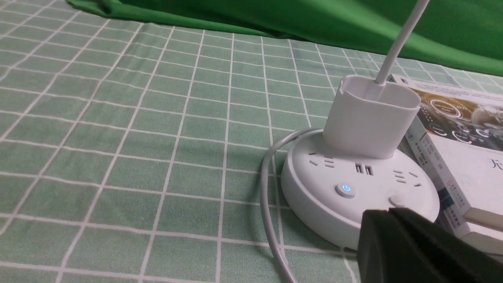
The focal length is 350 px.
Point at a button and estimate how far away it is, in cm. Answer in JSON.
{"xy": [344, 190], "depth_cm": 28.2}
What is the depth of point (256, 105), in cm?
43.1
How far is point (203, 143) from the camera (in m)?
0.354
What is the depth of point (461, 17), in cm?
60.3
